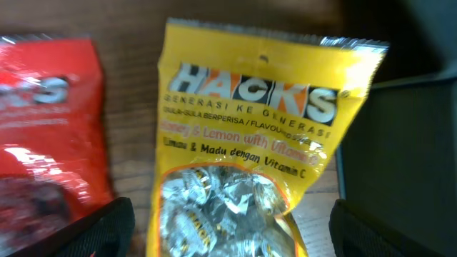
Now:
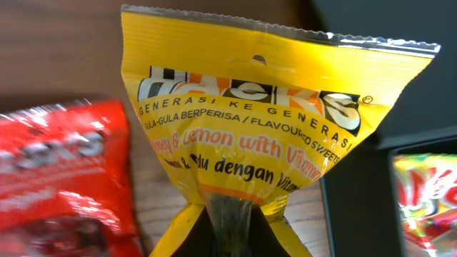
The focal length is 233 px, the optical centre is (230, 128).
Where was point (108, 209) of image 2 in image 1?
[75, 172]
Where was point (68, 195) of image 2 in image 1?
[17, 152]
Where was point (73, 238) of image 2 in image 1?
[25, 205]
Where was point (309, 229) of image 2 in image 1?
[320, 203]
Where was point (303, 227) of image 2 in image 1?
[314, 200]
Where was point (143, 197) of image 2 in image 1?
[121, 160]
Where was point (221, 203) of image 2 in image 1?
moved
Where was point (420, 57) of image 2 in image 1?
moved
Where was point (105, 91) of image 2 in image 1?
[72, 28]
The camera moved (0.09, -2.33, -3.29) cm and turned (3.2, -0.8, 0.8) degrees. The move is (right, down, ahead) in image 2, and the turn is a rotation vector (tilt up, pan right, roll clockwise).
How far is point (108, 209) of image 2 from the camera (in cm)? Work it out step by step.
In image 1: (75, 172)
Lens distortion: small
With the camera's turn undone = (75, 172) rotated by (-3.2, 0.8, -0.8) degrees = (78, 187)
Shift in x = 78 − 108 = -30 px
Pixels from centre = 78 − 230 = -152 px
Depth = (focal length × move right − pixels from centre × move ahead) ÷ shift = (233 × 0.09 − (-152) × (-3.29)) ÷ (-30) = (20.97 − 500.08) ÷ (-30) = -479.11 ÷ (-30) = 16.0 cm
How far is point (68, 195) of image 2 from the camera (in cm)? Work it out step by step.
In image 1: (17, 152)
Lens distortion: small
With the camera's turn undone = (17, 152) rotated by (-3.2, 0.8, -0.8) degrees = (22, 168)
Shift in x = 22 − 68 = -46 px
Pixels from centre = 22 − 230 = -208 px
Depth = (focal length × move right − pixels from centre × move ahead) ÷ shift = (233 × 0.09 − (-208) × (-3.29)) ÷ (-46) = (20.97 − 684.32) ÷ (-46) = -663.35 ÷ (-46) = 14.4 cm
